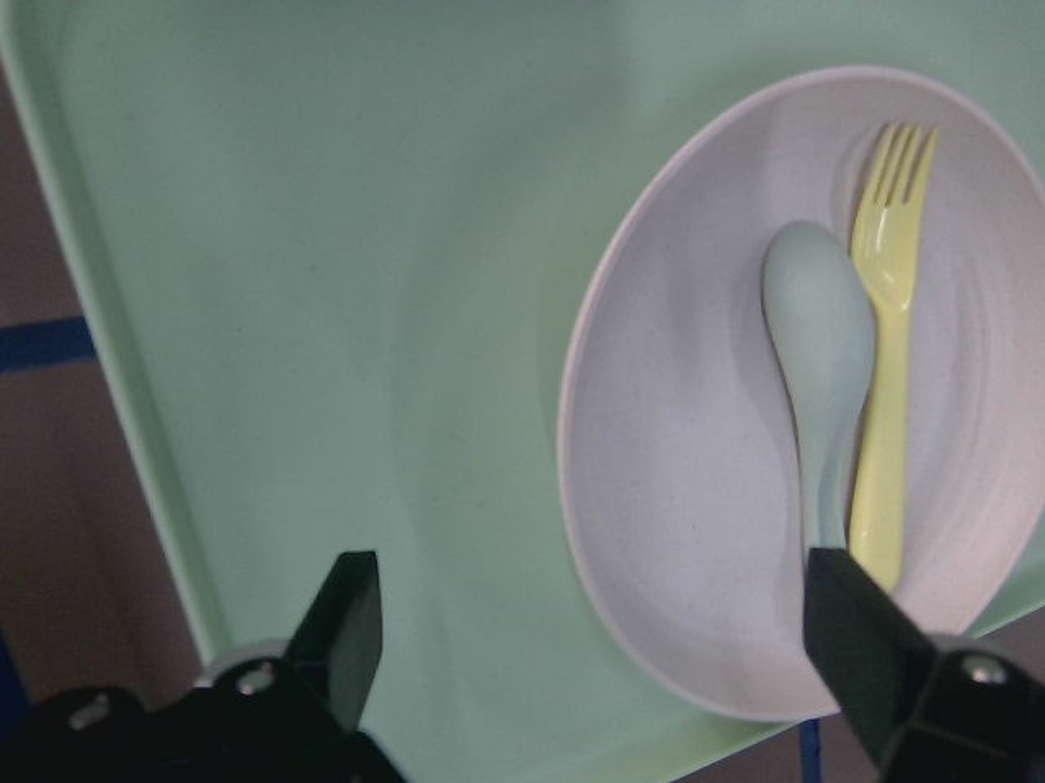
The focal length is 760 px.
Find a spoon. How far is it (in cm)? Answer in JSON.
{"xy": [813, 300], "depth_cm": 23.2}
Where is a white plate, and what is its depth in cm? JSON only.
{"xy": [676, 439], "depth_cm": 24.3}
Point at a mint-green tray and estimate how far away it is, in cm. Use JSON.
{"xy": [338, 212], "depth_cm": 19.9}
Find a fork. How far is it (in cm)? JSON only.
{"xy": [884, 248], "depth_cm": 24.2}
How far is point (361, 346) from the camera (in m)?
0.208
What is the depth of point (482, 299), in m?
0.217
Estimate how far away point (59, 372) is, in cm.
19.7
